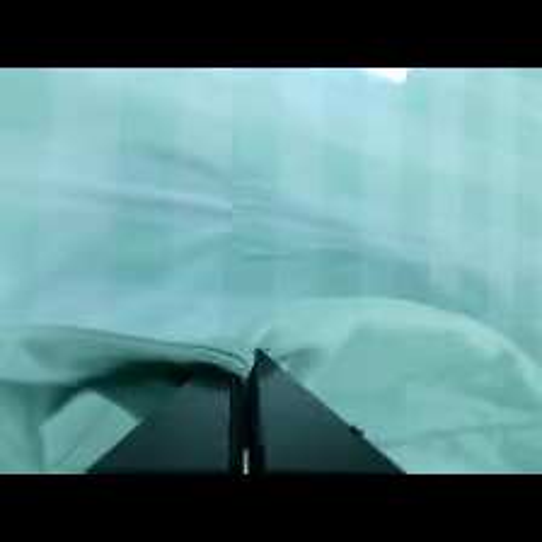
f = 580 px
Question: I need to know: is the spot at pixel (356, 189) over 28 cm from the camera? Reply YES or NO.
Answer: YES.

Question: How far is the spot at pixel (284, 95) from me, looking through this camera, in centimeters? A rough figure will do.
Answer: From the viewpoint of this photo, the spot at pixel (284, 95) is 40 cm away.

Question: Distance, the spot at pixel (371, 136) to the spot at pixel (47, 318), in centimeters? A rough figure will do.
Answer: The spot at pixel (47, 318) lies at a distance from the spot at pixel (371, 136) of about 27 cm.

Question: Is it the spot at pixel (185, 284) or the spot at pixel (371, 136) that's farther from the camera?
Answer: In this photo, of the spot at pixel (185, 284) and the spot at pixel (371, 136), the more distant one is the spot at pixel (371, 136).

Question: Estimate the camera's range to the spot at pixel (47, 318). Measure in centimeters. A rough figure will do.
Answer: In this image, the depth of the spot at pixel (47, 318) is roughly 31 cm.

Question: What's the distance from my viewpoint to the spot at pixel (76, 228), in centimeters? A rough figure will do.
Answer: The spot at pixel (76, 228) lies at roughly 32 cm from the camera.

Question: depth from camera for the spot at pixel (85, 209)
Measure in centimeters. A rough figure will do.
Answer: By my estimate, the spot at pixel (85, 209) is 33 cm from the camera.

